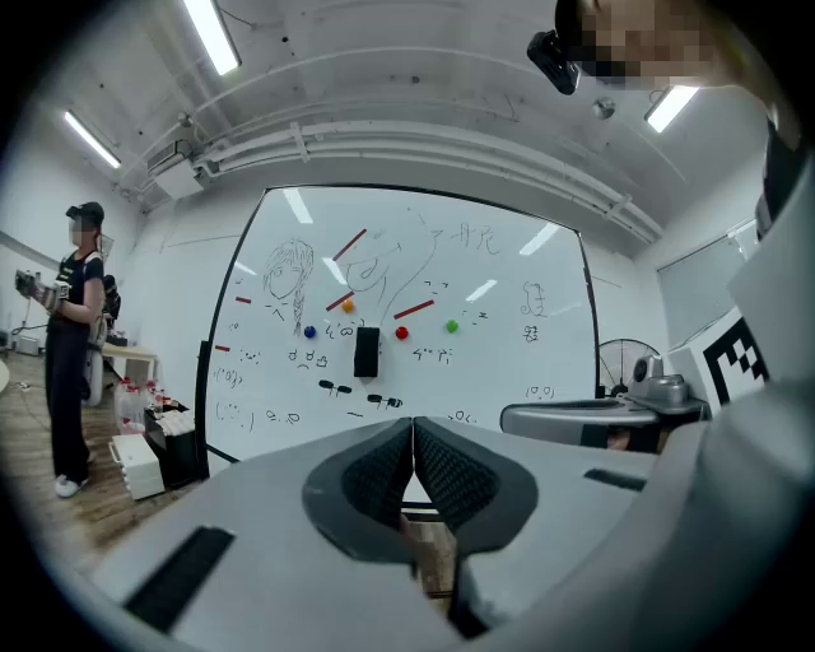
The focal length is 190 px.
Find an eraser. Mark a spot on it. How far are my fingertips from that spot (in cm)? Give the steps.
Where the fingertips would meet: at (422, 413), depth ~ 11.0 cm
Eraser: at (367, 353), depth ~ 40.9 cm
Forward = object depth - fingertip depth = 40.9 - 11.0 = 29.9 cm
Right of the fingertips ~ -10.0 cm
Down from the fingertips ~ 0.8 cm
Distance = sqrt(forward**2 + right**2 + down**2) = sqrt(29.9**2 + (-10.0)**2 + 0.8**2) = 31.5 cm
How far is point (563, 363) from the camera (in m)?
0.459
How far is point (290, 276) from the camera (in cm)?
46.8
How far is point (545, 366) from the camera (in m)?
0.456
